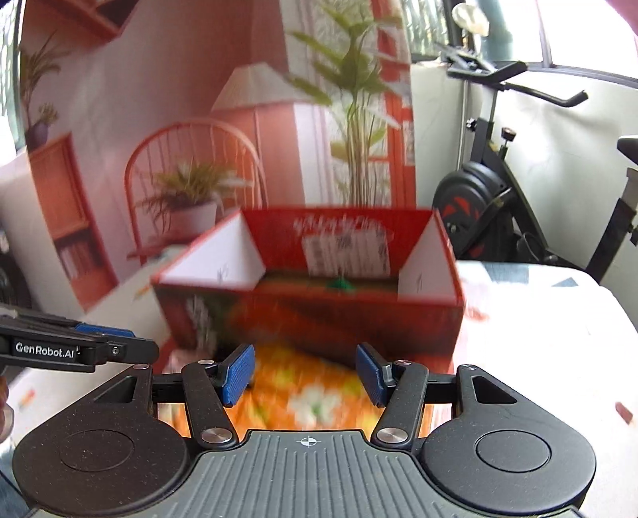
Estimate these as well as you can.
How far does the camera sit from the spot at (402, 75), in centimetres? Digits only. 72.7
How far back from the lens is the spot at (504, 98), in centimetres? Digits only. 86.7
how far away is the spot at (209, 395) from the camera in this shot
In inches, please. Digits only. 3.0
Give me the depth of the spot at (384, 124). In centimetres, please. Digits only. 80.0
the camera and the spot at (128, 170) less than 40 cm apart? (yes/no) No.
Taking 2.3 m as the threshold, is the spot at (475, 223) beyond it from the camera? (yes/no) No.
